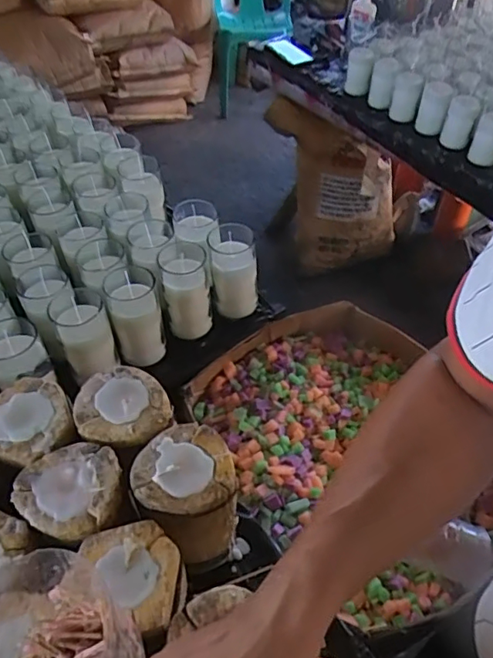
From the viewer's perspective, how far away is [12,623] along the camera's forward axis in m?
0.410

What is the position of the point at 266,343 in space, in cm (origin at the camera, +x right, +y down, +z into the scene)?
(3.3, 2.4, 88.0)

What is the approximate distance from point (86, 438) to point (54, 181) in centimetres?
46.9

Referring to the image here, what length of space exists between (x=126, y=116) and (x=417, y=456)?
7.671 ft

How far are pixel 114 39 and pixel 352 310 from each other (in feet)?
6.474

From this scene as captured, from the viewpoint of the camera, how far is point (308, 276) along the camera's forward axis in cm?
189.2

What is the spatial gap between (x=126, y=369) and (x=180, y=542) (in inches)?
7.02

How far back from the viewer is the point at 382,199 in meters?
1.764

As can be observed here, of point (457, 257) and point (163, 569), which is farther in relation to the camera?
point (457, 257)

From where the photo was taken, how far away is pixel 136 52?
2.481m

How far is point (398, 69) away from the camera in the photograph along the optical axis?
134.1 centimetres

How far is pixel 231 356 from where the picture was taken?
0.836m

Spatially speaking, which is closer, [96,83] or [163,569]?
[163,569]

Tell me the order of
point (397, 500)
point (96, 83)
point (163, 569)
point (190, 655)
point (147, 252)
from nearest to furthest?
point (190, 655)
point (397, 500)
point (163, 569)
point (147, 252)
point (96, 83)

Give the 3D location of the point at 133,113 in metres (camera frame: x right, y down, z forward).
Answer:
(-0.508, -0.962, 2.391)

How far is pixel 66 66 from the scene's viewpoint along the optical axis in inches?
74.66

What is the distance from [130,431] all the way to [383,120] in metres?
1.144

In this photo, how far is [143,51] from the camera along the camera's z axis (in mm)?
2521

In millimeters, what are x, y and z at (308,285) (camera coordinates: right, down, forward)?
(221, -154, 1876)

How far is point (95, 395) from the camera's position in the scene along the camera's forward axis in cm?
53.3

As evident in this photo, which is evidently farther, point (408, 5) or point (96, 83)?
point (96, 83)

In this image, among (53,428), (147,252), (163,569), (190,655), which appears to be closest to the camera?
(190,655)

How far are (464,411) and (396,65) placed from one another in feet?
4.073
